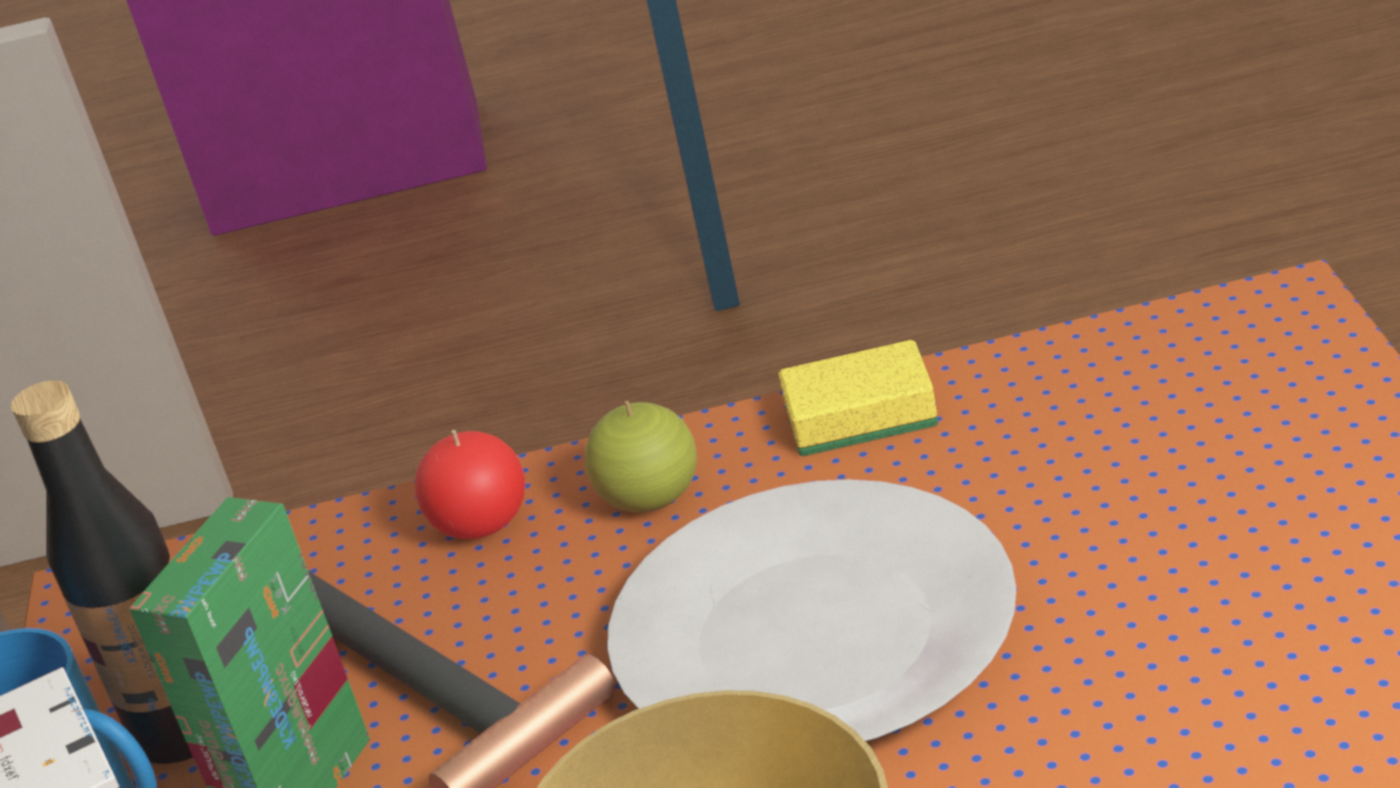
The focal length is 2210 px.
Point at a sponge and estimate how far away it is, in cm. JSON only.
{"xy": [858, 398], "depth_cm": 134.1}
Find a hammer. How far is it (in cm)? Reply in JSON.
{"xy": [469, 694], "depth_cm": 119.2}
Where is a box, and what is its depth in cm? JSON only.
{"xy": [251, 656], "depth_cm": 110.8}
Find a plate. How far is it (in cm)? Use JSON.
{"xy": [819, 603], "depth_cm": 123.2}
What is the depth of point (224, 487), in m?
2.94
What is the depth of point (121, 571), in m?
1.16
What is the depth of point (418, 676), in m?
1.22
